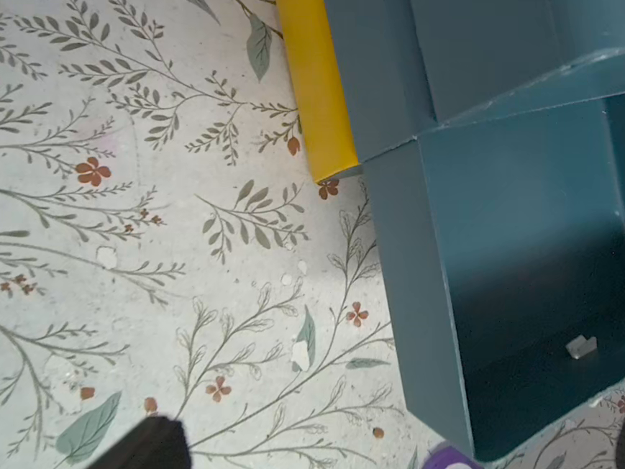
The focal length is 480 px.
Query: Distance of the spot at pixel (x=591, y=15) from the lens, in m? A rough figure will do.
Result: 0.10 metres
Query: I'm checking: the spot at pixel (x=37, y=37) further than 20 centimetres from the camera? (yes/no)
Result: yes
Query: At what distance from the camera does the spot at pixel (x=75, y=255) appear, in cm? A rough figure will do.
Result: 28 centimetres
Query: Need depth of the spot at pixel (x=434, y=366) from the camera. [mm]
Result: 200 millimetres
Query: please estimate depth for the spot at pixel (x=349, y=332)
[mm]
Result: 310 millimetres
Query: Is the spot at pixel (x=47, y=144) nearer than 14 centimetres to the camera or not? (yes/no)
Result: no
